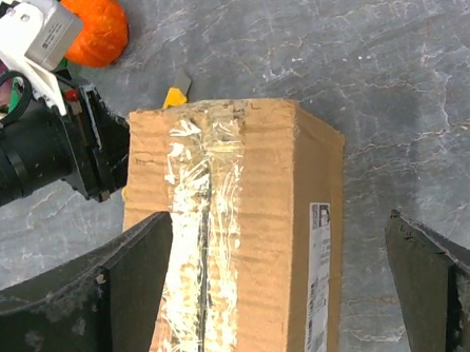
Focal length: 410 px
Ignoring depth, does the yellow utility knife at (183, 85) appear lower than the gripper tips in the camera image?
No.
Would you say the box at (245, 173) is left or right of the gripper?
The box at (245, 173)? left.
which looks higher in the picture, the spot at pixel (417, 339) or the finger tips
The finger tips are higher in the picture.
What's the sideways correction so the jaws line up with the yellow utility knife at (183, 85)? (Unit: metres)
Maybe 0.096 m to the left.
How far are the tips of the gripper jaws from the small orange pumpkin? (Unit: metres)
Looks like 0.351 m.
